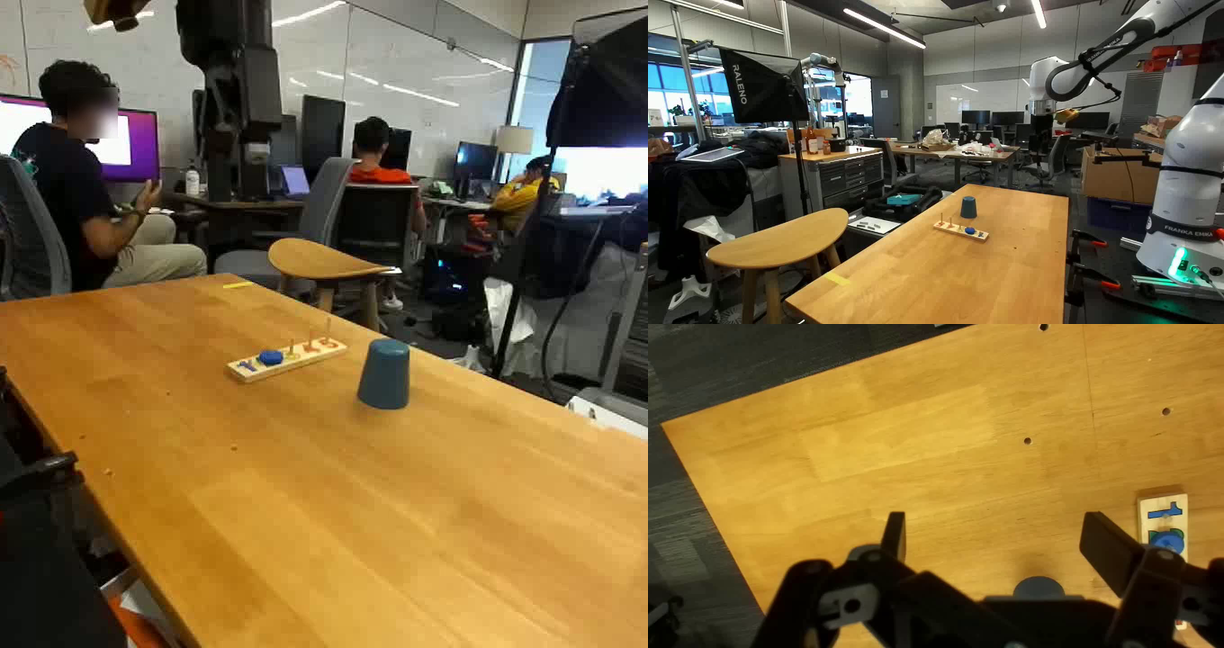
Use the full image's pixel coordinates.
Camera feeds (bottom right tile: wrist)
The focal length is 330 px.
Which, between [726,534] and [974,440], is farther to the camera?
[726,534]

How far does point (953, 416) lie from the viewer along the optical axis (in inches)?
17.12

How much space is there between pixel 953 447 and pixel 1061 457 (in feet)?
0.47

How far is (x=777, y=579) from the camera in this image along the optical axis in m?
0.59

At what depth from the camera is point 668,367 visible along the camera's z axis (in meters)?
1.28

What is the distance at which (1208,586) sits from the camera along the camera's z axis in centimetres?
11.0

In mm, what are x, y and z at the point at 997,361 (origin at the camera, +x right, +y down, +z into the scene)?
(73, -153, 402)

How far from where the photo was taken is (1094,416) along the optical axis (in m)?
0.41

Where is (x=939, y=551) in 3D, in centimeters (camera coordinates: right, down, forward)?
(0.2, 9.9, 51.4)

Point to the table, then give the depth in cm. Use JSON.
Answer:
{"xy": [926, 450], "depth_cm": 45.8}

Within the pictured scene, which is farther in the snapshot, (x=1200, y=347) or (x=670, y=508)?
(x=670, y=508)

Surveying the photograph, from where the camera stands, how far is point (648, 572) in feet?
5.58

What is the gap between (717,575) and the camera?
163.9 cm

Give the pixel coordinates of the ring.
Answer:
(1168,542)

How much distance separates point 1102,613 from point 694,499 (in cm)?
180.6

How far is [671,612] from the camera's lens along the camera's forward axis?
1.73 metres

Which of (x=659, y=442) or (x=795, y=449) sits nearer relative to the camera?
(x=795, y=449)

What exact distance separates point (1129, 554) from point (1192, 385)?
36.6 cm

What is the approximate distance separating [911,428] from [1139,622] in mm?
398
